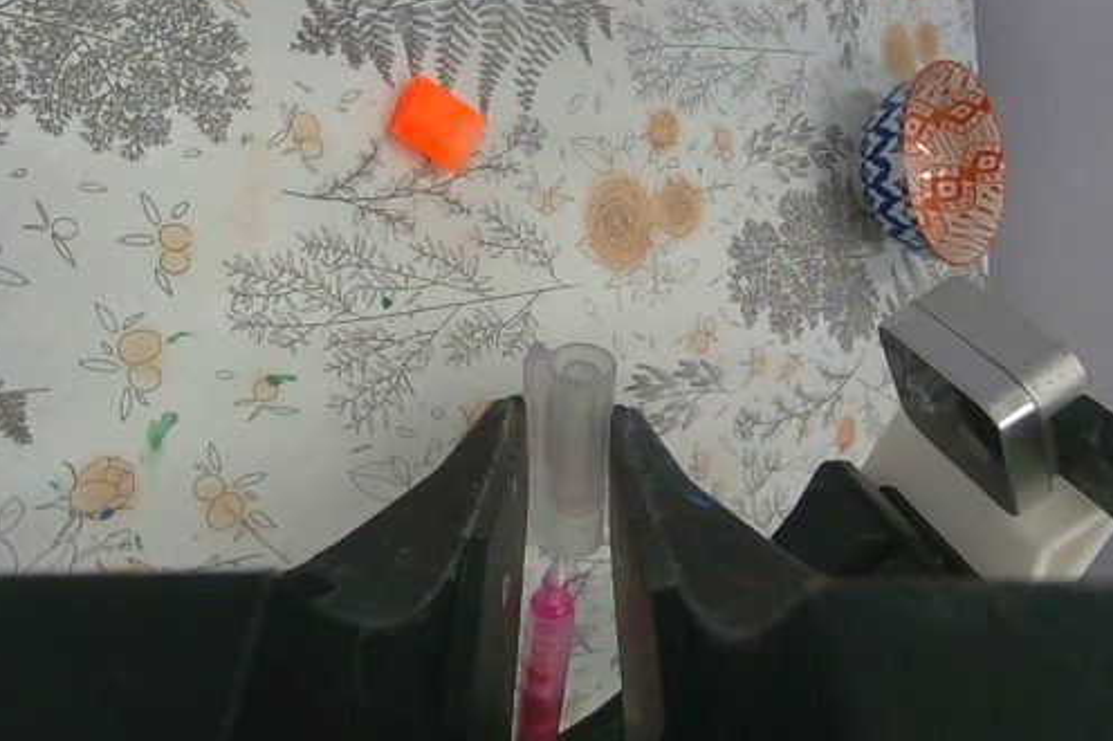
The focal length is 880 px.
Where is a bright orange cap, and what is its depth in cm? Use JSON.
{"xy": [436, 122], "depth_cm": 33.1}
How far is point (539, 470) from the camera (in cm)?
14.6
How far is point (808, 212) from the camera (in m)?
0.50
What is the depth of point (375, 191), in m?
0.33
